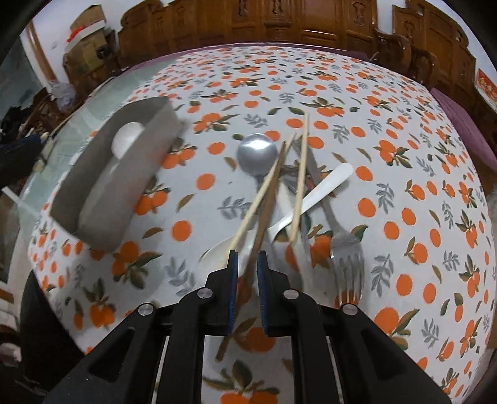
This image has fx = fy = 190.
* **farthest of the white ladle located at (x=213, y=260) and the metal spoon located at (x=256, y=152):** metal spoon
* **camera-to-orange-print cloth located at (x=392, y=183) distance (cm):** 16.6
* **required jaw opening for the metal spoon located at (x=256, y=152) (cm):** 4.0
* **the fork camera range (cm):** 12.6
